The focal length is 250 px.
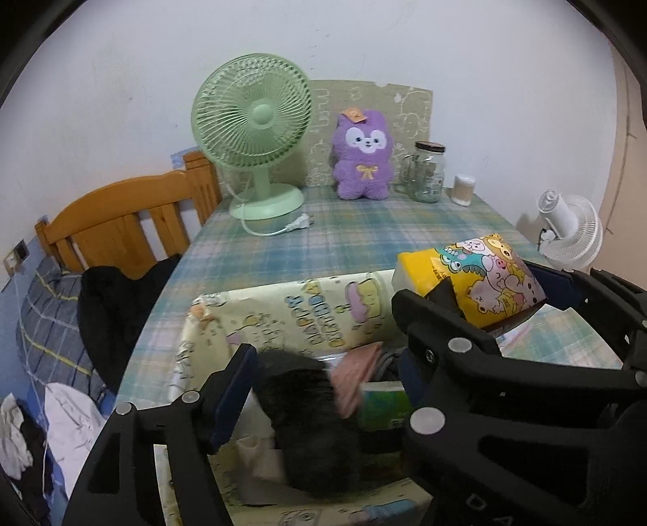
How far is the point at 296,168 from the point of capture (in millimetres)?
583

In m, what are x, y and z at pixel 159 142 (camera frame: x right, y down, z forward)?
(-0.442, -0.372, 0.470)

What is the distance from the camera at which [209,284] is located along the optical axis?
33.2cm

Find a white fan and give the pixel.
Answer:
(571, 232)

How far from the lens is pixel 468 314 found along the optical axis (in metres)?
0.092

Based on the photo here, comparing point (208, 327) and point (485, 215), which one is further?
point (485, 215)

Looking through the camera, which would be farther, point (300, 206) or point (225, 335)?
point (300, 206)

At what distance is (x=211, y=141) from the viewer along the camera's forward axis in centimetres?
32.2

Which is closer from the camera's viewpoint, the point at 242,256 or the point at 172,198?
the point at 242,256

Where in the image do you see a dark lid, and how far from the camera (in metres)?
(430, 146), 0.452 metres

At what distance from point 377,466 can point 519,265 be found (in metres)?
0.146

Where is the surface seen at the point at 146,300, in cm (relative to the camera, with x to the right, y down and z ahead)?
(-54.5, 5.5, 61.2)

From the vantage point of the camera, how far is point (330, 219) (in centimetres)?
46.9

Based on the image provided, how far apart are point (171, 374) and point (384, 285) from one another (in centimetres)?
23.5

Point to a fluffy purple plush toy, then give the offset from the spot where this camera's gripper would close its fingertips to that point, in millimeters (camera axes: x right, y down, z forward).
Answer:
(364, 161), offset (82, -296, 358)

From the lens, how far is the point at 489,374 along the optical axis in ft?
0.164

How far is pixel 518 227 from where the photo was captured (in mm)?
721

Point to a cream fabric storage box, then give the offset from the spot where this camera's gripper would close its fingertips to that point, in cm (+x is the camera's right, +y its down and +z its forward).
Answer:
[282, 316], offset (-3.2, -1.0, 5.4)

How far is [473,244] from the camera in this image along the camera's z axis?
108 mm

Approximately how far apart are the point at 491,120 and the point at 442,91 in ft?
0.599

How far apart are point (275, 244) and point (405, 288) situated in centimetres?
32.6

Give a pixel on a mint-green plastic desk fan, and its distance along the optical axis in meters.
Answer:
(253, 121), 0.319 meters

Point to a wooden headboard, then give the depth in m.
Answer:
[121, 218], 0.563 m
